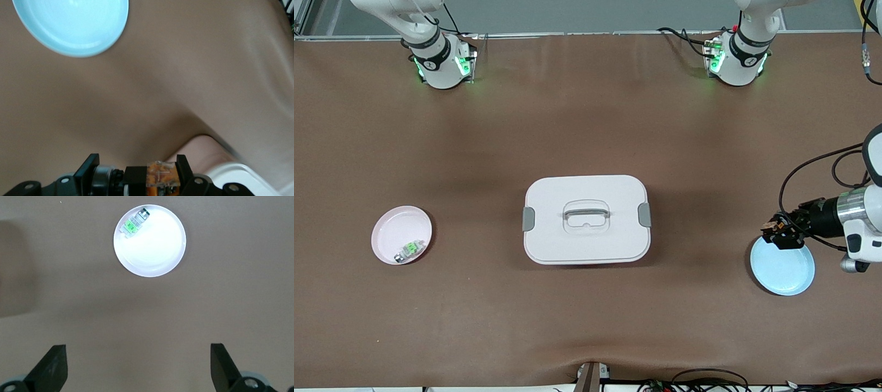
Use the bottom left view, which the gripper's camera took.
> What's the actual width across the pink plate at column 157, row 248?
19 centimetres
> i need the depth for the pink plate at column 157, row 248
64 centimetres
